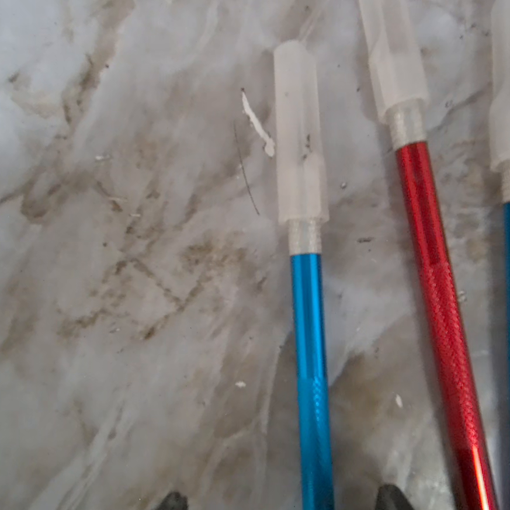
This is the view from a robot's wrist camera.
Q1. Find the true width of the frosted cap. A rough figure will do.
A1. ~1 cm

Q2. The frosted cap length? A rough figure will do.
A2. ~5 cm

Q3. So how far away from us is the frosted cap in this picture? A rough figure will do.
A3. ~10 cm

